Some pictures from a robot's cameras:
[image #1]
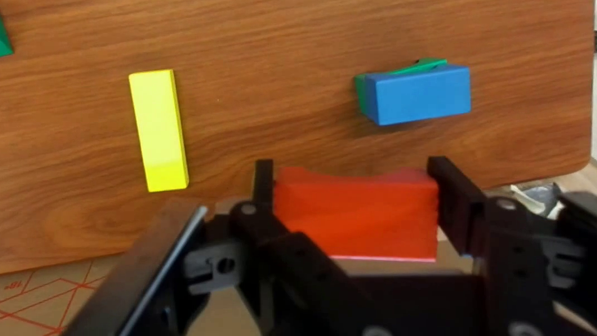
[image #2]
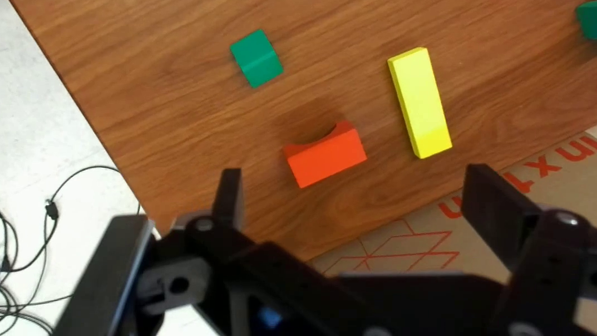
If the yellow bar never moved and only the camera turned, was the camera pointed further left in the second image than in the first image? Yes.
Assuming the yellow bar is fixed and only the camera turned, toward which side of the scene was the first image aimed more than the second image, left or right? Right.
